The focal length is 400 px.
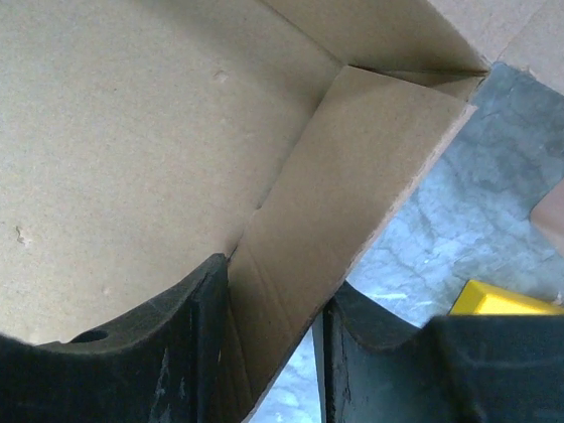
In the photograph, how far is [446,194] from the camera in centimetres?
16.6

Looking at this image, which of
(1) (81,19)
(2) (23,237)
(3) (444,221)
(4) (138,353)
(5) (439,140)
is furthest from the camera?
(3) (444,221)

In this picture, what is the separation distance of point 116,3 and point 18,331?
0.419 feet

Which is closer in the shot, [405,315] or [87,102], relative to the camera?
[87,102]

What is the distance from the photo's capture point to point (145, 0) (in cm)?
12.0

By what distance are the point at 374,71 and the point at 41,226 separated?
124 mm

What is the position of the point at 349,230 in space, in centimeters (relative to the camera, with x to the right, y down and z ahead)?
(1.7, 0.5, 9.9)

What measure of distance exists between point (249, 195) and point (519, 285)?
0.467 feet

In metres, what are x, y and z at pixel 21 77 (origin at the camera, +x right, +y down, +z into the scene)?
(-0.080, -0.041, 0.121)

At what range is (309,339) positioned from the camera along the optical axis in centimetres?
18.1

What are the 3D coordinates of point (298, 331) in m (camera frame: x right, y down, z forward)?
(0.004, 0.031, 0.102)

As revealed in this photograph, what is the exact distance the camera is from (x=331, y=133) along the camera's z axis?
124mm

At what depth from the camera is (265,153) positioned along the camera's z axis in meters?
0.143

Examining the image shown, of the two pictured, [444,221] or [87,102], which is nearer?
[87,102]

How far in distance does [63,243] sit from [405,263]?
5.44 inches

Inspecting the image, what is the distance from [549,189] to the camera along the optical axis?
0.573 feet

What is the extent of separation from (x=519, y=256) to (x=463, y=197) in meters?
0.047

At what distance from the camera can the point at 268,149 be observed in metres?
0.143

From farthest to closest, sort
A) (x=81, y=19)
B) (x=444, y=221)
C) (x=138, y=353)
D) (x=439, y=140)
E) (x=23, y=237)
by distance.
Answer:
1. (x=444, y=221)
2. (x=23, y=237)
3. (x=81, y=19)
4. (x=439, y=140)
5. (x=138, y=353)

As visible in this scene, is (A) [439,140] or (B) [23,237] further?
(B) [23,237]

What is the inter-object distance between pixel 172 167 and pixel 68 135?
0.034m

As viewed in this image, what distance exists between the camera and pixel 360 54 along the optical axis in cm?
11.7

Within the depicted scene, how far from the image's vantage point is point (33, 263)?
0.144 meters
